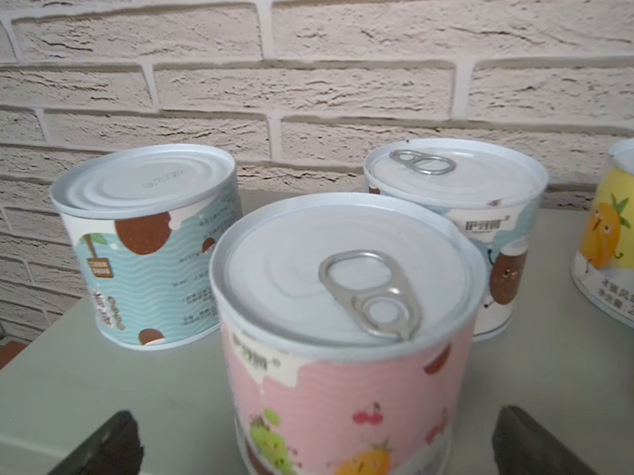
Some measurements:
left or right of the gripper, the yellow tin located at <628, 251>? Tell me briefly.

Right.

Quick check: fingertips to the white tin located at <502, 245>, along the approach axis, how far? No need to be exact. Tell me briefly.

56 mm along the approach axis.

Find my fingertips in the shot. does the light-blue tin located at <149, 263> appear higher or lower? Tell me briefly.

The light-blue tin located at <149, 263> is higher in the shot.

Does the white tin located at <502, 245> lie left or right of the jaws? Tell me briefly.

Right for the white tin located at <502, 245>.

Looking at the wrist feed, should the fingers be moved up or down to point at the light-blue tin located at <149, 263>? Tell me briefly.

Should be up.

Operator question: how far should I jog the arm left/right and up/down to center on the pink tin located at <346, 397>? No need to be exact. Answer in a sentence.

You'd go 7 mm to the right and 22 mm up.

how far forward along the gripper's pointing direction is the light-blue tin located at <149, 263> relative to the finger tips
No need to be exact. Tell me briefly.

57 mm.

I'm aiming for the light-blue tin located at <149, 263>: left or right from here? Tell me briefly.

Left, that's it.

